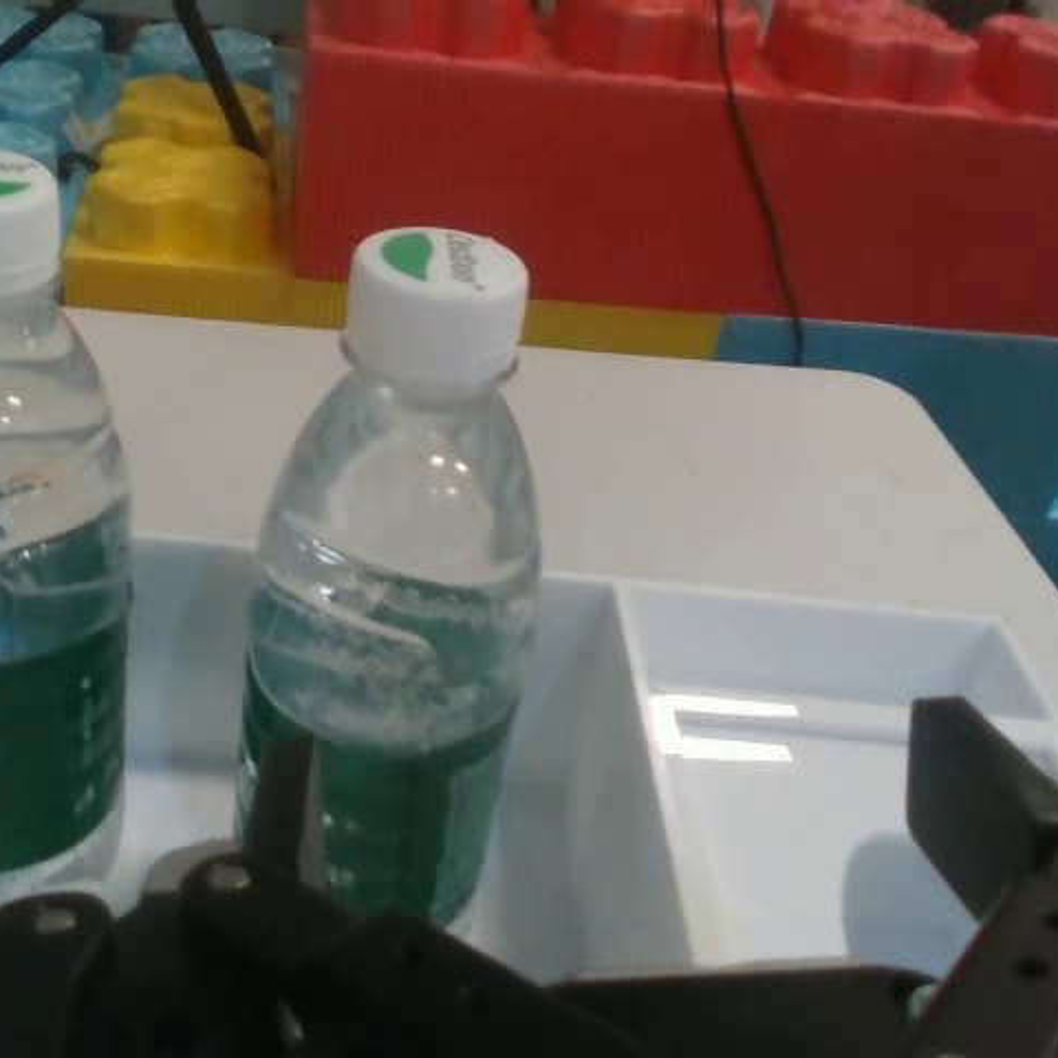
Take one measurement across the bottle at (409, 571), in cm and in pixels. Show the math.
Physical span ~ 5.6 cm
Opposite edges: (261, 550), (536, 590)
Span in the image = sqrt((536 - 261)**2 + (590 - 550)**2) = 278 px
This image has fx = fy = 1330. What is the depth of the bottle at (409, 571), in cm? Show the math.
Distance from the camera = focal length * physical span / span in the image = 1330 * 5.6 / 278 = 26.8 cm
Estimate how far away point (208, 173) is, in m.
0.92
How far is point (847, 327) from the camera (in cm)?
93.0
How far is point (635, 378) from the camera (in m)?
0.62
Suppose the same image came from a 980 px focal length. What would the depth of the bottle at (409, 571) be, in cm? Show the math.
Distance from the camera = focal length * physical span / span in the image = 980 * 5.6 / 278 = 19.7 cm
